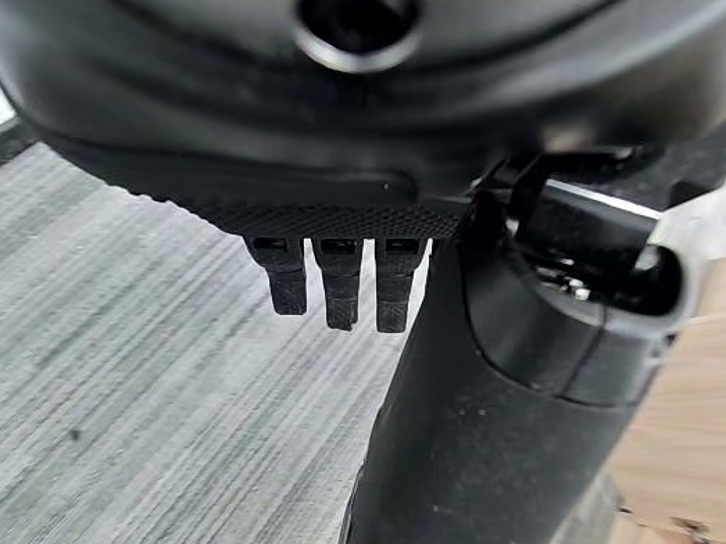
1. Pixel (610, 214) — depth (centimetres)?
About 5.3 centimeters.
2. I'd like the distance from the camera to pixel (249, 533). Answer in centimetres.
About 52.1 centimeters.
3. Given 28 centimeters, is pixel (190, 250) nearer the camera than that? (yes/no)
No.
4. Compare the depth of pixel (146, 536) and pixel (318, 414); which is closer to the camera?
Pixel (146, 536).
